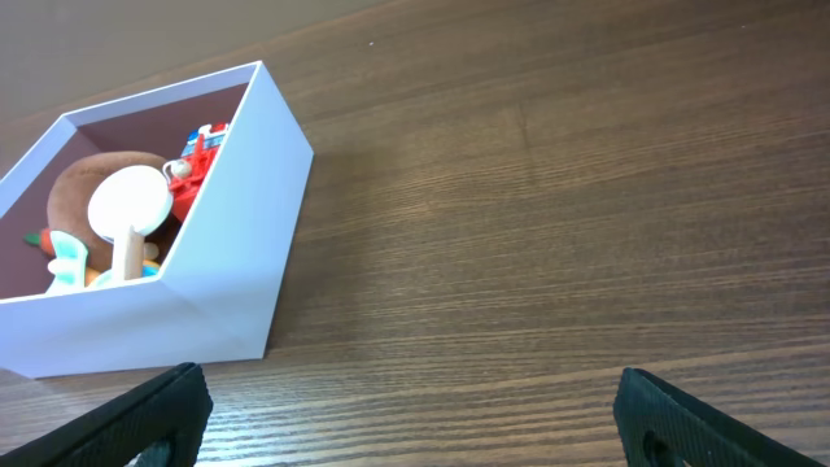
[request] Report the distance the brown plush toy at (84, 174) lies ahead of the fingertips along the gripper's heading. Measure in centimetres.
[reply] 18.9 cm
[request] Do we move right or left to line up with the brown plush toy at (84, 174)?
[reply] left
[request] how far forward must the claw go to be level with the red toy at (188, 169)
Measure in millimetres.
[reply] 197 mm
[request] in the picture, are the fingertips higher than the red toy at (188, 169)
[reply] nope
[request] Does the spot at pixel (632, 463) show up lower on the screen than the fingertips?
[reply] yep
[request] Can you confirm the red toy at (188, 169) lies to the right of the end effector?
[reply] nope
